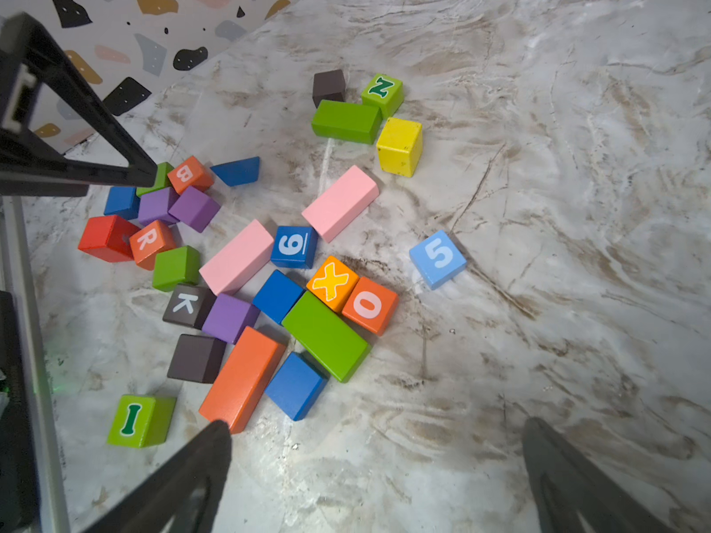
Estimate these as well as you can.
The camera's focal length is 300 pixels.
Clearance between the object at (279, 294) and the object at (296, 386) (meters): 0.023
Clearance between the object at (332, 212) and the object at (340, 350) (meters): 0.041
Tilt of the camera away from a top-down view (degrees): 26
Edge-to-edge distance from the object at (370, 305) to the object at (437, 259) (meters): 0.022
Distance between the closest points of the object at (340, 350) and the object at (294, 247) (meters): 0.023
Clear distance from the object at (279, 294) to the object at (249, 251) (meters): 0.016
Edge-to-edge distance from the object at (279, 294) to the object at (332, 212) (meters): 0.039
